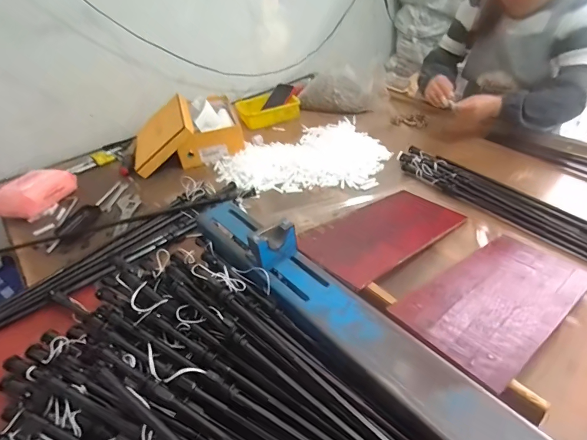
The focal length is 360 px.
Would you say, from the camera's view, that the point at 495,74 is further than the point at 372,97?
No

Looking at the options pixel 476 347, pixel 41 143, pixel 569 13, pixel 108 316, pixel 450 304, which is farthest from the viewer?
pixel 41 143

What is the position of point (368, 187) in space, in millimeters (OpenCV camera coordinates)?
(190, -83, 908)

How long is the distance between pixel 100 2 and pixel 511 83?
52.96 inches

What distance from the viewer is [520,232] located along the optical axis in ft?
2.344

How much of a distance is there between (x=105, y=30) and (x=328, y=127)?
2.811 feet

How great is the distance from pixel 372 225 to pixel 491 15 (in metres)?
0.856

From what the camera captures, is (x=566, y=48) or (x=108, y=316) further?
(x=566, y=48)

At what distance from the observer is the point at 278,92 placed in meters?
1.335

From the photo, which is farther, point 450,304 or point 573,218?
point 573,218

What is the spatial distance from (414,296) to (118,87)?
147.7 cm

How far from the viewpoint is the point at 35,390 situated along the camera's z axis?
466 millimetres

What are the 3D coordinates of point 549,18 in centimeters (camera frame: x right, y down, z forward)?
(70.1, -55.3, 94.1)

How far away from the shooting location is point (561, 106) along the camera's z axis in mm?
988

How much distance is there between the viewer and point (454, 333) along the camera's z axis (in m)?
0.469

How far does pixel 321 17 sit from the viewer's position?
1.952m

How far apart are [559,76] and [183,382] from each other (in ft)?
3.890

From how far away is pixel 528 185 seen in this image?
85.4cm

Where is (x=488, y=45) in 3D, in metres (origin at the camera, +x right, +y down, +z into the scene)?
(0.613, -0.549, 1.096)

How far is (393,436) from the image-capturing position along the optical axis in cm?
39.6

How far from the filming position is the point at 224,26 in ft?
5.513

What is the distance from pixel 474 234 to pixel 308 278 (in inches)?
15.65

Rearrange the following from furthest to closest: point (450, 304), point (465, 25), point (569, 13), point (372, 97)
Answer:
point (372, 97)
point (465, 25)
point (569, 13)
point (450, 304)
